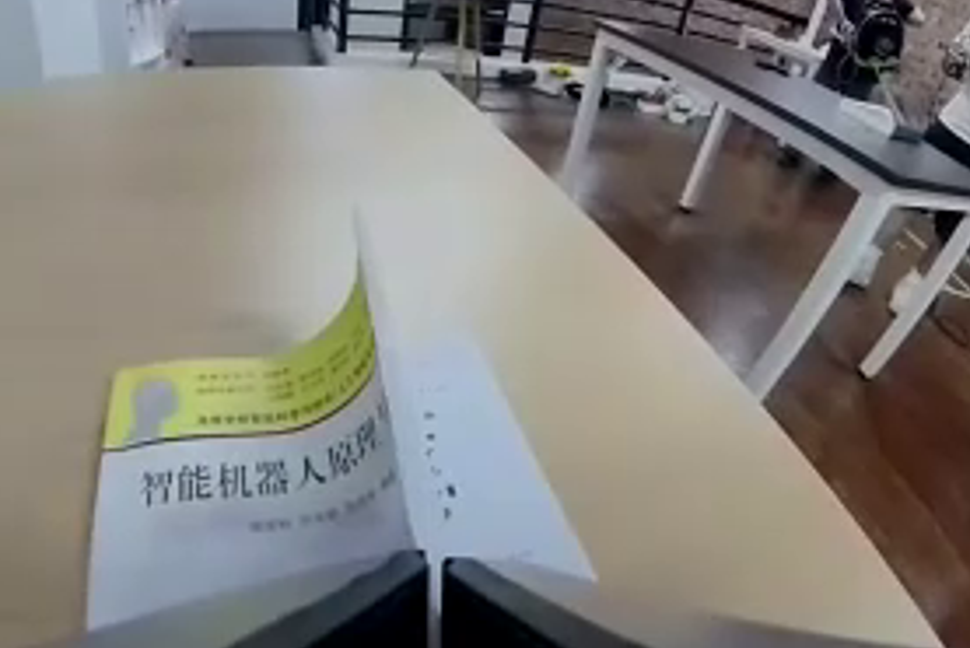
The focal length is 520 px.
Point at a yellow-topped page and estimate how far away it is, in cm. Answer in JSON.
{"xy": [225, 453], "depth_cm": 20.7}
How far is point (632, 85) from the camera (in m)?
3.592
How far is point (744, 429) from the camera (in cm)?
27.2
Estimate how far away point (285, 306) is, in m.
0.298
